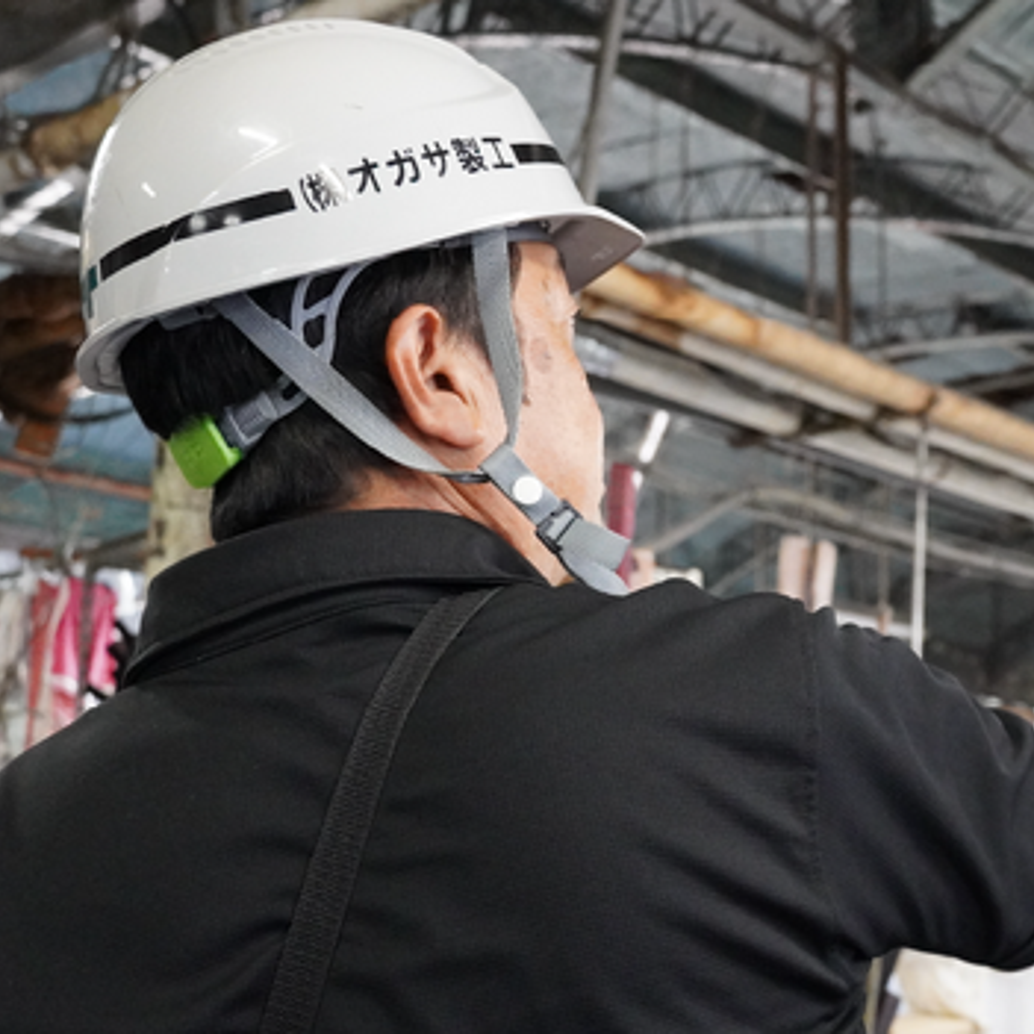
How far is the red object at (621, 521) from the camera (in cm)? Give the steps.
Edge pixels: (626, 461), (619, 574)
Actual size ≈ 34.9 cm
Apparent size = √((626 - 619)² + (574 - 461)²) = 113 px
Focal length ≈ 1600 px
Depth = focal length · actual size / apparent size = 1600 · 34.9 / 113 = 494.2 cm
